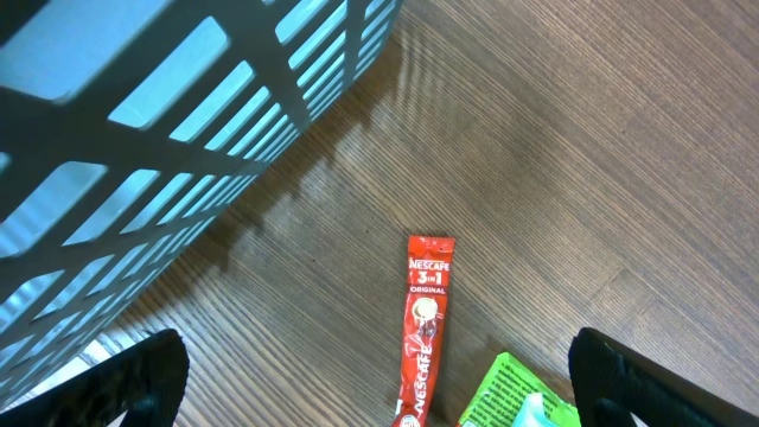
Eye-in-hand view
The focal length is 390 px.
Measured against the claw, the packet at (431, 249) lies right.
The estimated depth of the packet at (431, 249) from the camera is 29 centimetres.
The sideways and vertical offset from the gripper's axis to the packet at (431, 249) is 4 centimetres to the right and 8 centimetres down.
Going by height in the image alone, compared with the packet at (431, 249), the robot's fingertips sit lower.
